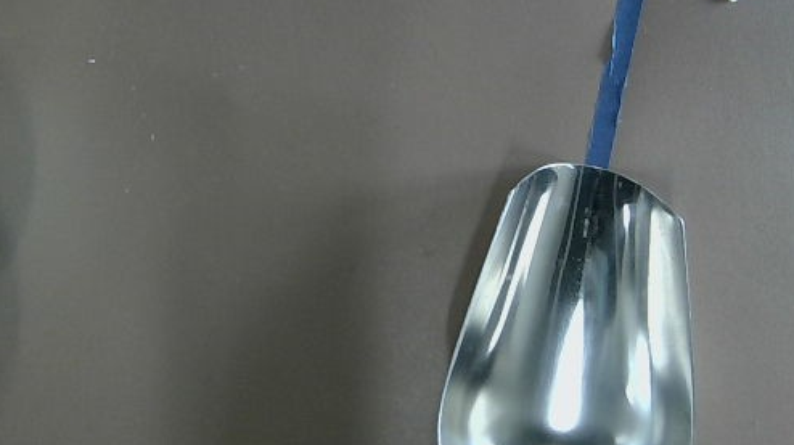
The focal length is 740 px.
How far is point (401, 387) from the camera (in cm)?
32.1
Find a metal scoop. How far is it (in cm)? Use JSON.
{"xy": [566, 428], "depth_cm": 29.6}
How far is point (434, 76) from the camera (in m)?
0.309
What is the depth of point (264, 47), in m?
0.310
